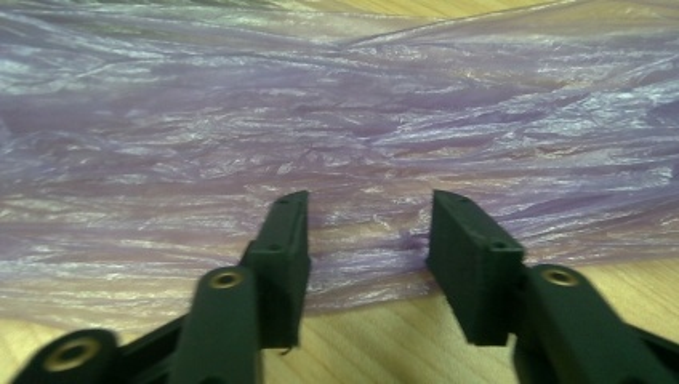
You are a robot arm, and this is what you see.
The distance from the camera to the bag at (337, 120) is 14.9 cm.
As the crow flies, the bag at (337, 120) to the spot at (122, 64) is 10.6 cm.
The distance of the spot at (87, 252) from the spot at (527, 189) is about 16.0 cm.
